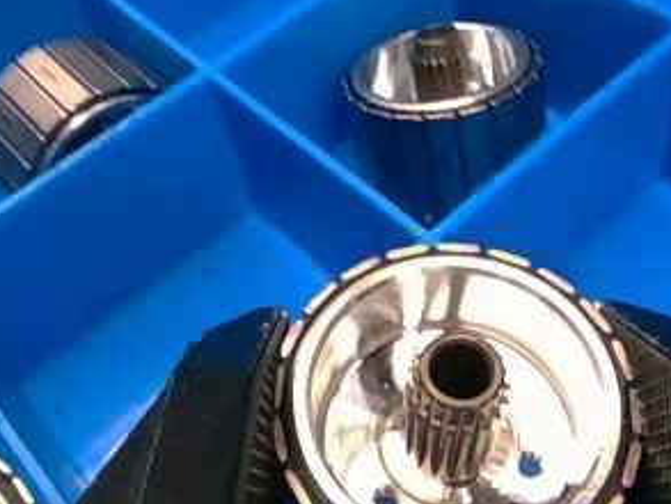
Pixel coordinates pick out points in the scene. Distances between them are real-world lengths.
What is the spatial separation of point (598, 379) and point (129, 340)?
9.5cm

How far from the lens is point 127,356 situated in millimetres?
155

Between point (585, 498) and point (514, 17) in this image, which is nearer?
point (585, 498)

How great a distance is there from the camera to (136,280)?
0.159 m

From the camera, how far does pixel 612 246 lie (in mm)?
160

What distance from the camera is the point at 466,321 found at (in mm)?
89

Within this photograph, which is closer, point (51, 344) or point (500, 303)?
point (500, 303)

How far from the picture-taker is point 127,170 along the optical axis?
0.475 feet

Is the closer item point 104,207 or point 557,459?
point 557,459

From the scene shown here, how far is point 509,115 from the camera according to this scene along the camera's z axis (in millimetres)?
152

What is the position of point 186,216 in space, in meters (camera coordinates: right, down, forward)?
(-0.026, -0.006, 0.159)

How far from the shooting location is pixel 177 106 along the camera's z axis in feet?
0.473

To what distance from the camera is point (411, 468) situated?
0.082 metres

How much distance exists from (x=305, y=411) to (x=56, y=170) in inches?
2.77

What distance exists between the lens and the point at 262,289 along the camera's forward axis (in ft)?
0.526

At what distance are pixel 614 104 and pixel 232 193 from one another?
0.220 feet

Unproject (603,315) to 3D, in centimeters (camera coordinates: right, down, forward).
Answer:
(2.8, 0.7, 9.5)

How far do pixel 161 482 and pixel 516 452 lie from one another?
3.2 centimetres

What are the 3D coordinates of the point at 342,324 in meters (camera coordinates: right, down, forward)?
(0.001, 0.007, 0.088)

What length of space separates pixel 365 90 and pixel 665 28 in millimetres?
50

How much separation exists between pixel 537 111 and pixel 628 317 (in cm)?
7.1
